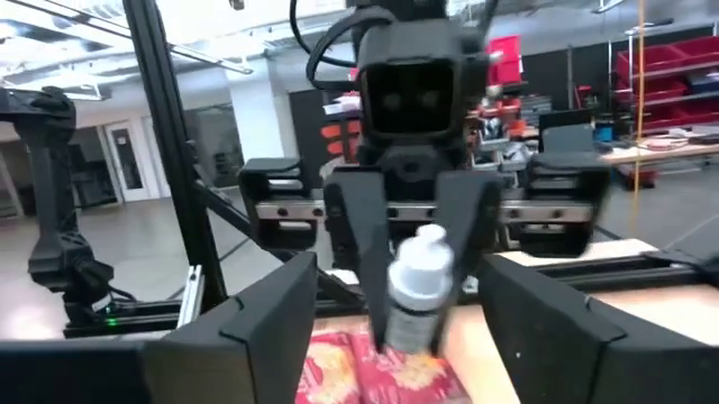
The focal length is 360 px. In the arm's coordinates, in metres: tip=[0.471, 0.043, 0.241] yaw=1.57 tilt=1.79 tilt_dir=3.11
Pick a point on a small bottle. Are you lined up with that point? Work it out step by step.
Small bottle: pixel (420, 268)
Going straight down, the gripper lands at: (403, 317)
Gap right in the image ~ 0.006 m
Gap up in the image ~ -0.010 m (measured in the arm's xy plane; from this camera angle, the point appears above the landing spot)
Image right, in the arm's axes = (cos(yaw), sin(yaw)) = (cos(1.57), sin(1.57)) = (0.001, 1.000)
Image up, in the arm's axes = (-sin(yaw), cos(yaw)) = (-1.000, 0.001)
Move = gap right * image right + gap up * image up = 0.006 * (0.001, 1.000) + (-0.010) * (-1.000, 0.001) = (0.010, 0.006) m
Target = tip + move = (0.471, 0.043) + (0.010, 0.006) = (0.481, 0.049) m
Distance to move = sqrt(0.010**2 + 0.006**2) = 0.012 m
Lined up (within 0.02 m)? 0.012 < 0.02, so yes
